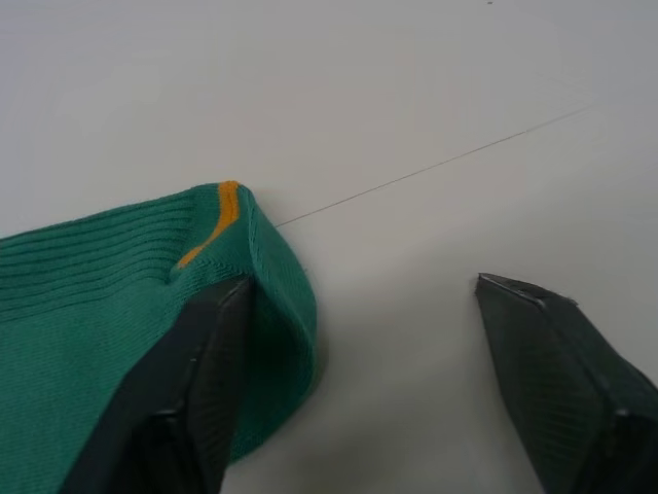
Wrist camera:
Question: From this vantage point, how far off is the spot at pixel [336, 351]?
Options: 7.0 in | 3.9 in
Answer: 3.9 in

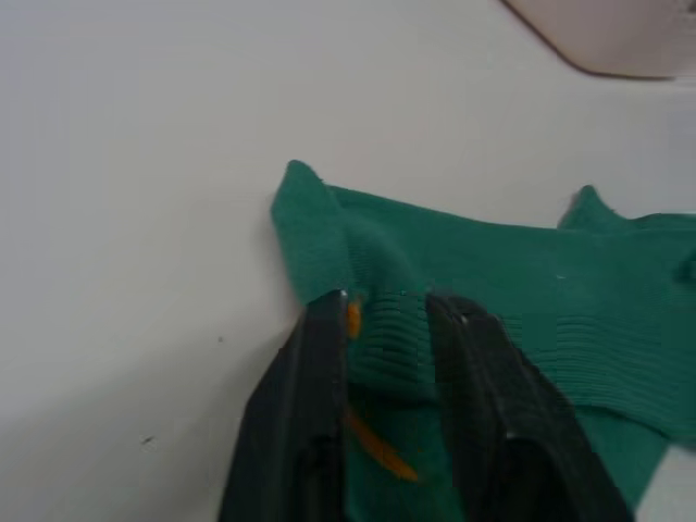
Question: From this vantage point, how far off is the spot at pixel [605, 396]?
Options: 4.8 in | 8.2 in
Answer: 4.8 in

